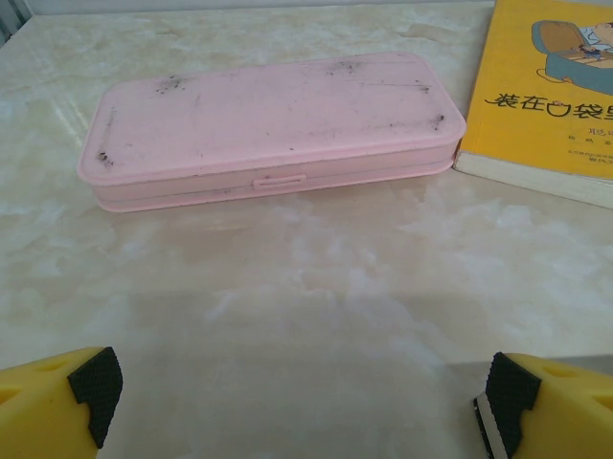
Would the NumPy slice img[:, :img.shape[1] // 2] include the yellow book?
no
If the camera had to dodge the yellow book, which way should it dodge, right or left?
left
